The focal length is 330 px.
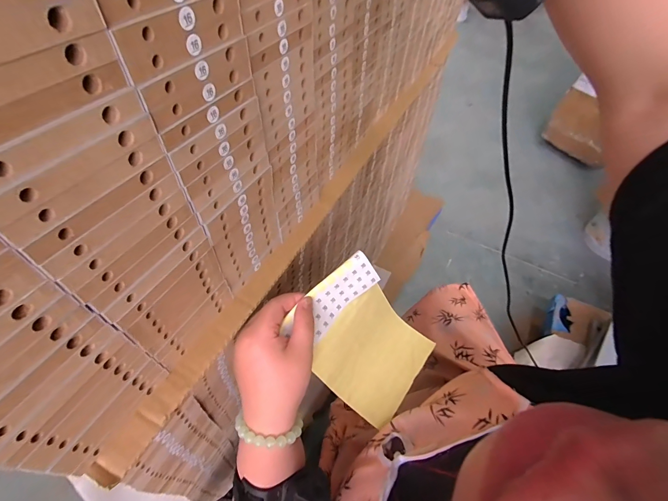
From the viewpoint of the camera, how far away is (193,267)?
0.248 meters

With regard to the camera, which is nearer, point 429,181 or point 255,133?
point 255,133

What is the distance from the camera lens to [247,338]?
0.301 metres

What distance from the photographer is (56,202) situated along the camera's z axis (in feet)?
0.485

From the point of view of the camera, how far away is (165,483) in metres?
0.356

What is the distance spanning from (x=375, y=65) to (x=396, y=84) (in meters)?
0.130

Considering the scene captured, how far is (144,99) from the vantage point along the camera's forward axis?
16.5 cm

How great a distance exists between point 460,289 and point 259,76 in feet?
1.969

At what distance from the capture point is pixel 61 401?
7.62 inches

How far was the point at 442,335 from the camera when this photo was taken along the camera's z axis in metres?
0.639

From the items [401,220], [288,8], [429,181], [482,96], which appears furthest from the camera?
[482,96]

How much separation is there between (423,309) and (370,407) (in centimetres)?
32.7

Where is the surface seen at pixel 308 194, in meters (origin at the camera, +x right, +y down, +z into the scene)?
(-0.029, -0.065, 0.386)

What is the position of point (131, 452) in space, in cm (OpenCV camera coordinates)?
(-14.7, 14.7, 24.3)

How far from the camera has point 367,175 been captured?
0.583m

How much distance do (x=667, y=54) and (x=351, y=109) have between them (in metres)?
0.291

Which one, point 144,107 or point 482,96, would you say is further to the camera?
point 482,96

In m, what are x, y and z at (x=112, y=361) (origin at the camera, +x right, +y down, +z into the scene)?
(-0.143, 0.072, 0.216)

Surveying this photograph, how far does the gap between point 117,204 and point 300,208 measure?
216 millimetres

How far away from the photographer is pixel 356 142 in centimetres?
47.3

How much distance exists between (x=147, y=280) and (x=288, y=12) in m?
0.207

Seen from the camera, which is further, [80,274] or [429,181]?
[429,181]

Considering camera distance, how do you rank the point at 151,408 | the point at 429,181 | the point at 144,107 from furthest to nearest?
the point at 429,181, the point at 151,408, the point at 144,107
